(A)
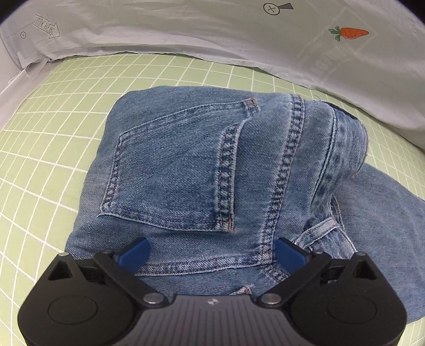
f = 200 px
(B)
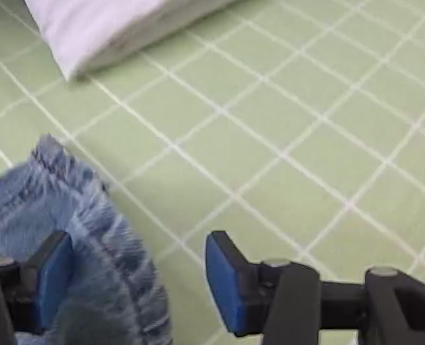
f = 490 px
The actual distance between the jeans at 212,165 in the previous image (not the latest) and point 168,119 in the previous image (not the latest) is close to 56 mm.
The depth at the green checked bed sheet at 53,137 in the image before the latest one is 202 mm.
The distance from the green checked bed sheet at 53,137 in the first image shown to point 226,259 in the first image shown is 261 mm.
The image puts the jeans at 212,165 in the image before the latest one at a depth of 123 mm.
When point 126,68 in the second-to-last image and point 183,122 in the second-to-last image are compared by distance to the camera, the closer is point 183,122 in the second-to-last image.
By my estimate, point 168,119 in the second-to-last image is 146 mm from the camera.
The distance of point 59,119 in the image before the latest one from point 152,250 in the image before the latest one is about 247 mm.
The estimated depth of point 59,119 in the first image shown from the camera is 218 mm.
